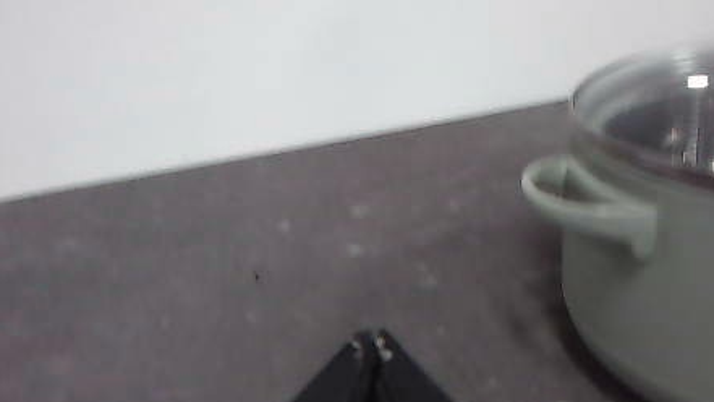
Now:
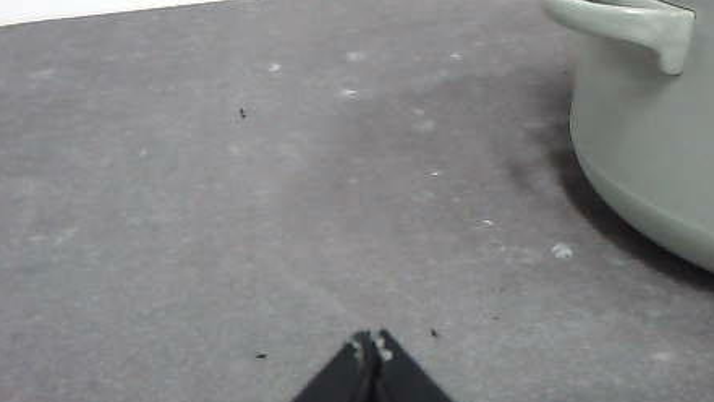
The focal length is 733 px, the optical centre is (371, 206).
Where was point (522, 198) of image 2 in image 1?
[523, 357]
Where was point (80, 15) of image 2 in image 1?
[100, 180]
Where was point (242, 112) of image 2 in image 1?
[256, 275]
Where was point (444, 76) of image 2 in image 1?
[443, 229]
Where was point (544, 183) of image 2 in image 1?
[543, 339]
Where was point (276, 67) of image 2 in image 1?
[286, 226]
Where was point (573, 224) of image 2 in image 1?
[573, 381]
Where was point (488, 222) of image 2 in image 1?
[492, 382]
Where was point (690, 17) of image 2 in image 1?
[654, 215]
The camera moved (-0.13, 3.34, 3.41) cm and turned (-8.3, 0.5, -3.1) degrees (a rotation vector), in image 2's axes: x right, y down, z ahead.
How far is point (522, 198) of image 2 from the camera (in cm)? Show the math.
In image 1: (523, 357)
Lens distortion: small
Without the rotation = (523, 357) rotated by (8.3, -0.5, 3.1) degrees = (508, 256)
Parallax in y = 256 - 198 = 58 px
Pixels from centre = 256 - 206 = 50 px
Depth = (focal length * move down - pixels from centre * move ahead) / parallax = (733 * 3.34 - 50 * 3.41) / 58 = (2448.22 - 170.5) / 58 = 2277.72 / 58 = 39.3 cm
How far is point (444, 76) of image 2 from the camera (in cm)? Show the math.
In image 1: (443, 229)
Lens distortion: small
Without the rotation = (443, 229) rotated by (8.3, -0.5, 3.1) degrees = (438, 126)
Parallax in y = 126 - 76 = 50 px
Pixels from centre = 126 - 206 = -80 px
Depth = (focal length * move down - pixels from centre * move ahead) / parallax = (733 * 3.34 - (-80) * 3.41) / 50 = (2448.22 - (-272.8)) / 50 = 2721.02 / 50 = 54.4 cm
